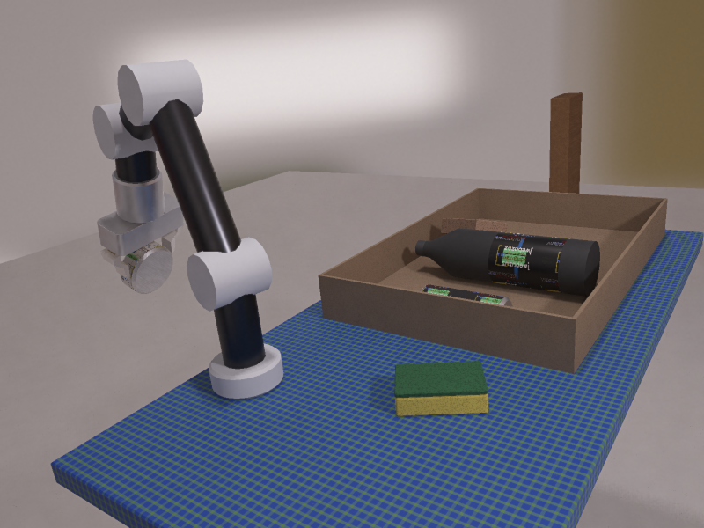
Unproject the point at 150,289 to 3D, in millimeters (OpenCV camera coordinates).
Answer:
(-333, 43, 985)

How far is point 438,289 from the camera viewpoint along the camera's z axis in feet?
2.956

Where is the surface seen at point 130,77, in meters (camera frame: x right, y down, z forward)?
(-0.263, -0.223, 0.712)

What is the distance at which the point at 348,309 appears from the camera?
0.937m

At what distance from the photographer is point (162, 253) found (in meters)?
0.972

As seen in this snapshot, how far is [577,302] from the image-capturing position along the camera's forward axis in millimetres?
934

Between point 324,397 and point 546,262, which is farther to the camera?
point 546,262

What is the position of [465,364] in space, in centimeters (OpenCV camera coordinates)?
(13.8, 12.3, 73.2)

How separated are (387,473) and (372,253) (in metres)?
0.511

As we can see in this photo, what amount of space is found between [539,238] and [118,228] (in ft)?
2.141

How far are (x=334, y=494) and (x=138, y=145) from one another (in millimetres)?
527

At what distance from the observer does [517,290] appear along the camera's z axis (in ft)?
3.274

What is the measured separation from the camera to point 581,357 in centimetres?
76.7

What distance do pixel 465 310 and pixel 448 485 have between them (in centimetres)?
28.1

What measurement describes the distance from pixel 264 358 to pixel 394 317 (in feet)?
0.685

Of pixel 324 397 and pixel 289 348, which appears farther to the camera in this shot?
pixel 289 348

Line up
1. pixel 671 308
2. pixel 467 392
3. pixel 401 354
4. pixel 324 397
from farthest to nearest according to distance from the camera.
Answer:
1. pixel 671 308
2. pixel 401 354
3. pixel 324 397
4. pixel 467 392

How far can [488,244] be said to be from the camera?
999 mm

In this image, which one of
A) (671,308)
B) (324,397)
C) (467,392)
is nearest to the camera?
(467,392)

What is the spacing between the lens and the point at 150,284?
0.982 metres

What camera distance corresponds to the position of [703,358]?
8.065 feet

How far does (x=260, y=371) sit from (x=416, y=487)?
26.5 cm

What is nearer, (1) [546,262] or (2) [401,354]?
(2) [401,354]
